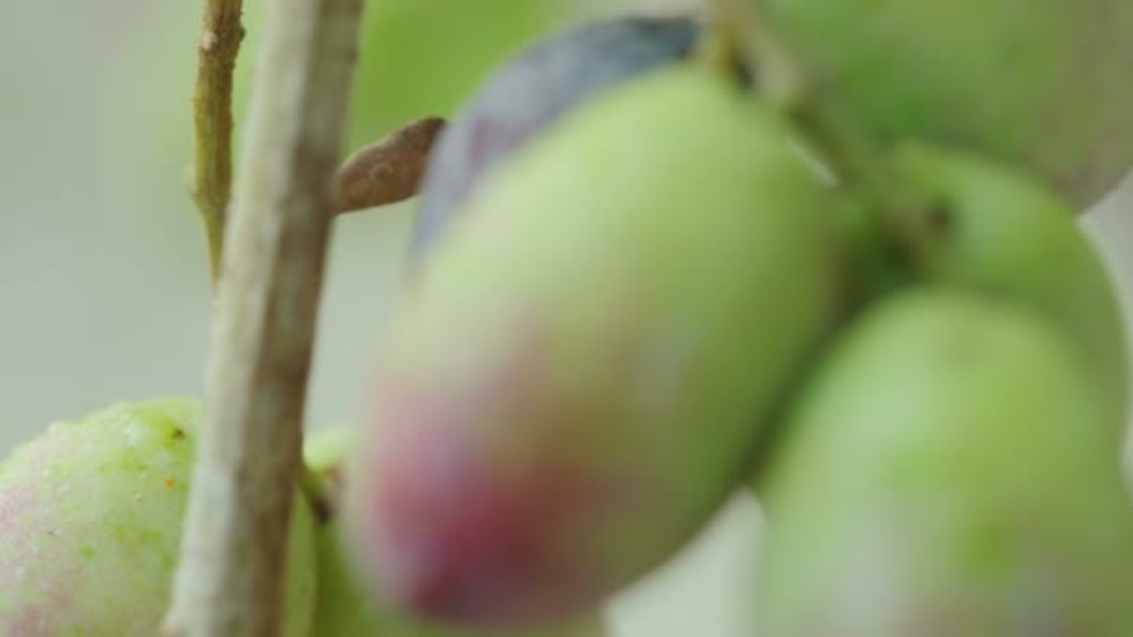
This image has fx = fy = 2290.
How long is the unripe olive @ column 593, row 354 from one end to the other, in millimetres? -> Around 23 mm, longest side.
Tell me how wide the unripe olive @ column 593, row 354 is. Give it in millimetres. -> That'd be about 14 mm.
